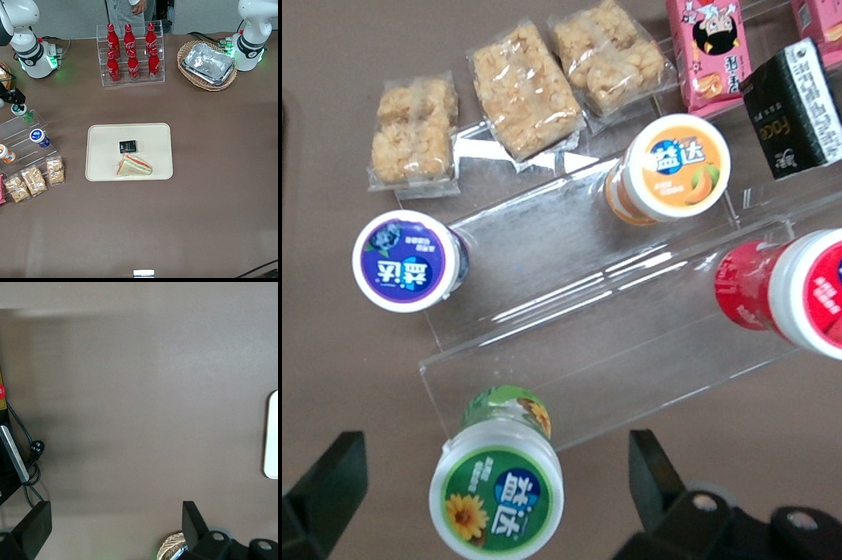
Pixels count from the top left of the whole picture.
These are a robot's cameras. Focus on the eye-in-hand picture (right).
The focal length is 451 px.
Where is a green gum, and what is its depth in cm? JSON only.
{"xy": [497, 495], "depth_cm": 17.8}
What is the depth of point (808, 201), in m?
0.406
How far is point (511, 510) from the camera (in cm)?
17.8
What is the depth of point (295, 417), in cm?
41.2
